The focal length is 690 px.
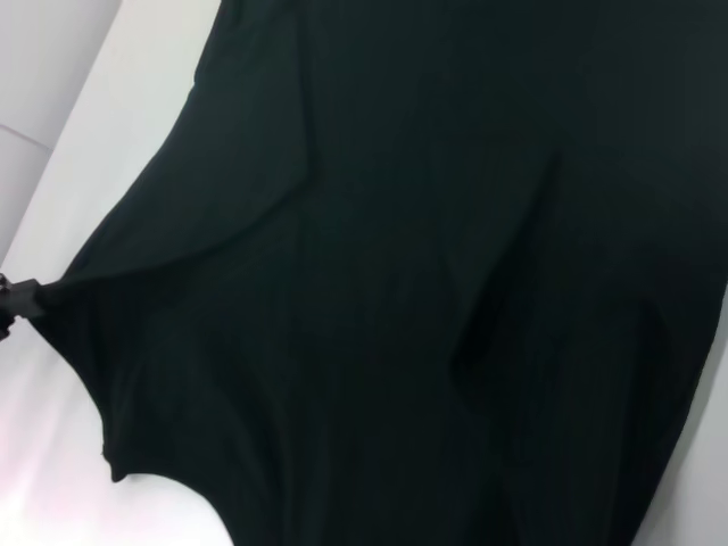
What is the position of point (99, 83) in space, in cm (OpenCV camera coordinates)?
(-28.8, -20.4, 74.0)

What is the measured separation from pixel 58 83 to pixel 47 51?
0.037m

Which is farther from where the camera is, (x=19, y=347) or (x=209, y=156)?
(x=19, y=347)

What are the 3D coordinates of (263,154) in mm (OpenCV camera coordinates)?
(-70, -79, 449)

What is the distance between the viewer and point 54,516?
1.533 feet

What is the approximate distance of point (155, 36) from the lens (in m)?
0.669

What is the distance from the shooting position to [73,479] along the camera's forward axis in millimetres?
461

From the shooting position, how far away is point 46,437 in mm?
511

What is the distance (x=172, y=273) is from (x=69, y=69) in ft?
1.591

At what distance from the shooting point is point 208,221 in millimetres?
468

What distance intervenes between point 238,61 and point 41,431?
0.314 meters

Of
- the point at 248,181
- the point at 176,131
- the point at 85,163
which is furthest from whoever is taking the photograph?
the point at 85,163

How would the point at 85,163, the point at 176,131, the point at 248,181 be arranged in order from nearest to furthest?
the point at 248,181 → the point at 176,131 → the point at 85,163

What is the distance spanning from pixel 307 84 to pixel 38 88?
0.517m

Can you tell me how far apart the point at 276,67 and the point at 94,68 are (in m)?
0.394

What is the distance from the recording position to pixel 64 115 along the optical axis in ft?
2.743

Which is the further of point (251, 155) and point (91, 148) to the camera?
point (91, 148)

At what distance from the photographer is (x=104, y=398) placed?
0.495m

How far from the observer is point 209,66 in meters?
0.555

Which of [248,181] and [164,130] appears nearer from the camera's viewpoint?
[248,181]

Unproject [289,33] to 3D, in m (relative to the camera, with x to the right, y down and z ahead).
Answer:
(-0.056, -0.167, 0.480)

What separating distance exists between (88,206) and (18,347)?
0.459 feet

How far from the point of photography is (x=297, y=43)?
46.8cm
